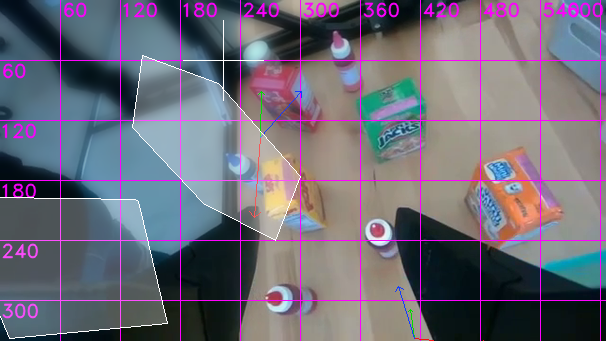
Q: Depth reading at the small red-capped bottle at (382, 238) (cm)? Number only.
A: 32.7
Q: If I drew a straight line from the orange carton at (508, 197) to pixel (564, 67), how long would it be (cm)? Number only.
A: 28.6
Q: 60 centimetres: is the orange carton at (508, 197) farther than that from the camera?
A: No.
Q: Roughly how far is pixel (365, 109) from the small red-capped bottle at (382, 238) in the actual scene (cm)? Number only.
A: 15.0
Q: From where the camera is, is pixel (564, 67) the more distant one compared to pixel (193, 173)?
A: No.
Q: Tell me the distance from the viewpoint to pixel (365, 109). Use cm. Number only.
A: 36.6
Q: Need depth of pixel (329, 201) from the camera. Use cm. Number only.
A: 46.9
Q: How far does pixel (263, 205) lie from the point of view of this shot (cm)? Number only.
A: 50.7
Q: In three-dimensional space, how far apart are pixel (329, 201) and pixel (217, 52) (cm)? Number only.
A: 35.8
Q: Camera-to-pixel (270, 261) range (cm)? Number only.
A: 46.4
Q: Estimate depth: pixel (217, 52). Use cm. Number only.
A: 58.5
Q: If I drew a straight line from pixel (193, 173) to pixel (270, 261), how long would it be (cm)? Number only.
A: 138.9
